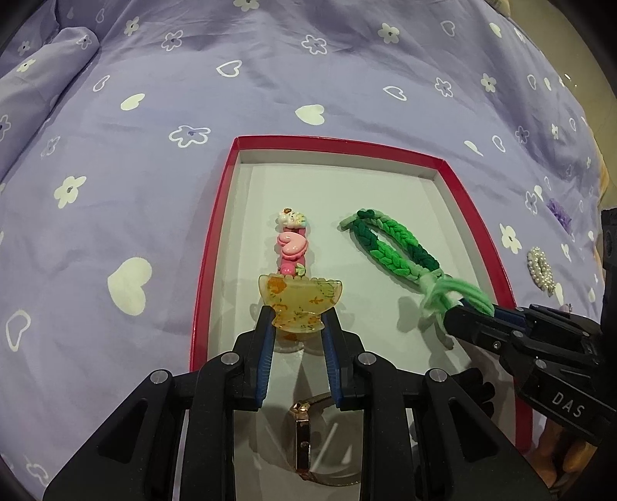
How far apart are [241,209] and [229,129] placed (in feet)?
0.348

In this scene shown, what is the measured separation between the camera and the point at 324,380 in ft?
0.391

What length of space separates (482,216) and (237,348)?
27.5cm

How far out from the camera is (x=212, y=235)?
0.434 ft

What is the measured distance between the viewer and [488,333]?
9.1 cm

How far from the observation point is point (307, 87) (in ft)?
0.852

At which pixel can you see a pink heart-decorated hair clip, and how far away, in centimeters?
[293,246], 15.0 centimeters

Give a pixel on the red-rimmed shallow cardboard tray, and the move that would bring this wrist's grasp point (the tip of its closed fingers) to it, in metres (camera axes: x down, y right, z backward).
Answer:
(216, 231), offset (-0.049, -0.050, -0.009)

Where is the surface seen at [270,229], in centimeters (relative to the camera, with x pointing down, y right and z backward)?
(-1.8, -2.0, -16.8)

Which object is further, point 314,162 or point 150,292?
point 314,162

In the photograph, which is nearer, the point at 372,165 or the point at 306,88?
the point at 372,165

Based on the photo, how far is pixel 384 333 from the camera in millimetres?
137

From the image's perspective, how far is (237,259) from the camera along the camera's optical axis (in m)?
0.153

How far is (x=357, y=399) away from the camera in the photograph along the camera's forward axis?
0.066m

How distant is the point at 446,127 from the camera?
264 millimetres

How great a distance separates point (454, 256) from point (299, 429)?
17.8 cm

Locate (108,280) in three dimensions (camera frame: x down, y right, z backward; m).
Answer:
(0.019, -0.131, -0.127)

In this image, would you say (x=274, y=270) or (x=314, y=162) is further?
(x=314, y=162)

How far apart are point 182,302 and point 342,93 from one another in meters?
0.305

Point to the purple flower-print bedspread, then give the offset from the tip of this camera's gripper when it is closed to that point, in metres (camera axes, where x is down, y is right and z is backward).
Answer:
(116, 162), offset (-0.125, -0.179, -0.042)
